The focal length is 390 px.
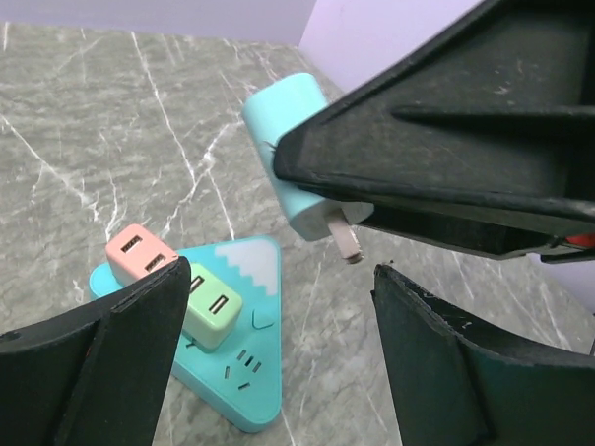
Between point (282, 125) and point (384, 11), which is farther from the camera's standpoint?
point (384, 11)

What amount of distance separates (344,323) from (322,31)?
0.617 meters

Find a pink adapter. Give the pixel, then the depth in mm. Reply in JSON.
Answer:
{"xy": [135, 254], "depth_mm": 217}

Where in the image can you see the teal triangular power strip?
[240, 326]

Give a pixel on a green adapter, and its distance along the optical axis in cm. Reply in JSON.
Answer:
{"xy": [211, 306], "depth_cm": 21.3}

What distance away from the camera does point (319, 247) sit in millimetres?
400

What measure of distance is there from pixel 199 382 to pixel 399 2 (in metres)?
0.649

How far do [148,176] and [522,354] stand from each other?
360mm

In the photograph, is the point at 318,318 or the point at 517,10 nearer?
the point at 517,10

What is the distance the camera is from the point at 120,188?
346 millimetres

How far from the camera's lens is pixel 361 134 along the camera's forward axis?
3.98 inches

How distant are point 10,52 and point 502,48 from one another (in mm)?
498

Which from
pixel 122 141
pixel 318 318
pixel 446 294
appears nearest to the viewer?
pixel 318 318

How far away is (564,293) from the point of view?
1.774 feet

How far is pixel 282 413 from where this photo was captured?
26.8cm

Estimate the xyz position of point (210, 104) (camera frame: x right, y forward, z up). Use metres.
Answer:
(-0.113, 0.499, 0.153)

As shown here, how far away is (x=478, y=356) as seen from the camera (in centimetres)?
6.5

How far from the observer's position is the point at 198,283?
219mm

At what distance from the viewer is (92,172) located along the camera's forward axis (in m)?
0.345

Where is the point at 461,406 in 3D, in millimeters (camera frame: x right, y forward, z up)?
(30, 71, -34)
